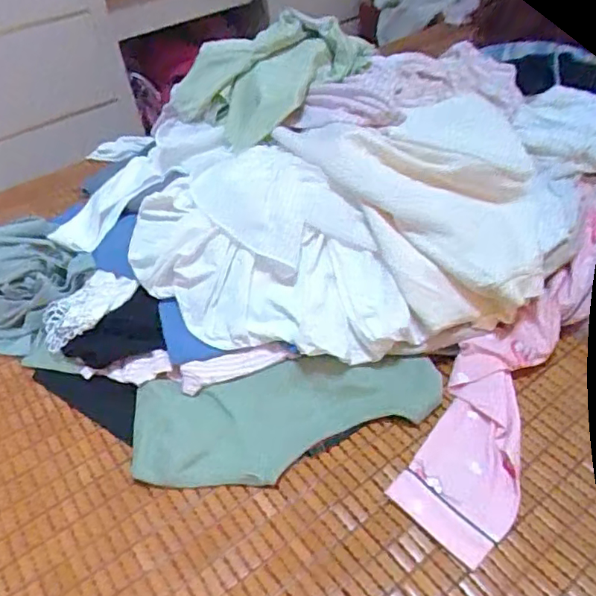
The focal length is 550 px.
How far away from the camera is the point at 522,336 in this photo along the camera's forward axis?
2.237ft

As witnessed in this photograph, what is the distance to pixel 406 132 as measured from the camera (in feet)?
2.527

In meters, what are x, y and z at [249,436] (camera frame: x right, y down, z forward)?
(-0.055, 0.158, 0.631)

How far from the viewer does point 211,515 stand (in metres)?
0.582

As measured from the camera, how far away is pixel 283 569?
535mm

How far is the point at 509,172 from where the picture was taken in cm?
76.7

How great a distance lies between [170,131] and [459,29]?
114.5 cm

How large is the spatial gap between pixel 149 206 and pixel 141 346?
0.215m

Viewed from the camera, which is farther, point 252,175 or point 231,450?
point 252,175

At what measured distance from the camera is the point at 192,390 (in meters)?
0.681

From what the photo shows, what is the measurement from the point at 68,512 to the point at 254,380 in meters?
0.246

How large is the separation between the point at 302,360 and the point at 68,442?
297mm

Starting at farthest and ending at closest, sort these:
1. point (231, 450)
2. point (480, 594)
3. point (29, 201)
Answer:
point (29, 201) > point (231, 450) > point (480, 594)

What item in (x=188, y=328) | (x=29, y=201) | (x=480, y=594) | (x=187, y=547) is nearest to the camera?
(x=480, y=594)

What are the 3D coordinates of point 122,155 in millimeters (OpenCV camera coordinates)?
(-373, -304, 1179)

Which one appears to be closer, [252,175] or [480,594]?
[480,594]

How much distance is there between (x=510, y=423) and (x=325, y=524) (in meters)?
0.237

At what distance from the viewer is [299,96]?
34.22 inches

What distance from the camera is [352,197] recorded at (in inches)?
28.17

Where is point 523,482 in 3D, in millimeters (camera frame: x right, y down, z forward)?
(237, 194, 582)

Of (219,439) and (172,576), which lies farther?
(219,439)

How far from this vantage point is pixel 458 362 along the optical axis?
686mm

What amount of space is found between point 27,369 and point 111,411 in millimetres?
158
